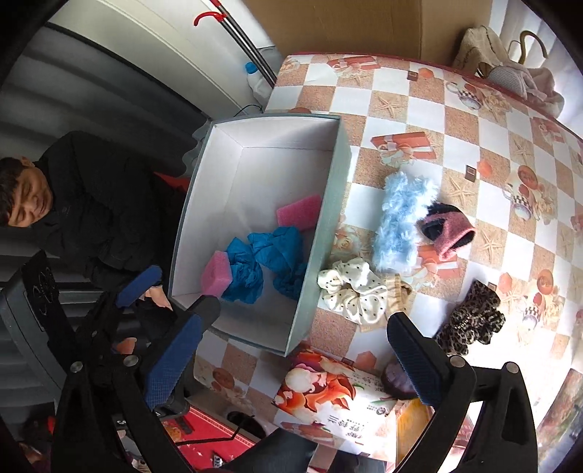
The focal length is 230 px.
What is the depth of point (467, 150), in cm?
24.4
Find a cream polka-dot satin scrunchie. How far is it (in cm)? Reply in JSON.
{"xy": [353, 291], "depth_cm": 27.5}
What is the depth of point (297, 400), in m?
0.25
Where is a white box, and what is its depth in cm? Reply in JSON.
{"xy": [258, 165], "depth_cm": 36.4}
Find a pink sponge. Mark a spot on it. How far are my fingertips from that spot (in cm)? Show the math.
Where the fingertips would meet: at (295, 310), depth: about 12.9 cm
Pink sponge: at (302, 214), depth: about 31.0 cm
Ahead = object depth - fingertip depth = 31.0 - 12.9 = 18.1 cm
Right of the fingertips: about 1.1 cm
Down from the fingertips: about -8.4 cm
Straight-line distance = sqrt(ahead^2 + right^2 + down^2) = sqrt(18.1^2 + 1.1^2 + (-8.4)^2) = 20.0 cm
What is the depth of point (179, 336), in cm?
8.7
